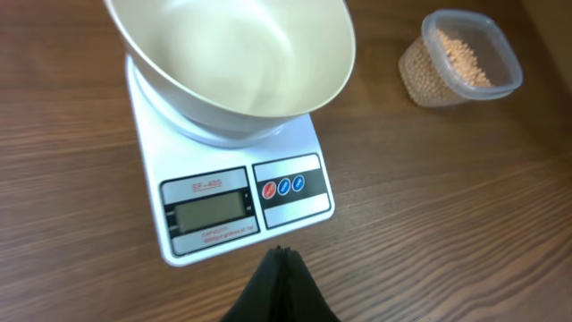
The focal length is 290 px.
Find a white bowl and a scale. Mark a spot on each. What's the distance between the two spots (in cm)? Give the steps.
White bowl: at (245, 61), depth ≈ 25.4 cm
Scale: at (239, 187), depth ≈ 23.3 cm
Offset across the image ≈ 10.9 cm
Depth offset = 25.4 − 23.3 = 2.1 cm
Straight-line distance = √(offset across the image² + depth offset²) = √(10.9² + 2.1²) = 11.1 cm
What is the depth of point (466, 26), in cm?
39.0
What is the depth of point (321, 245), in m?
0.27
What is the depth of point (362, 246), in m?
0.29
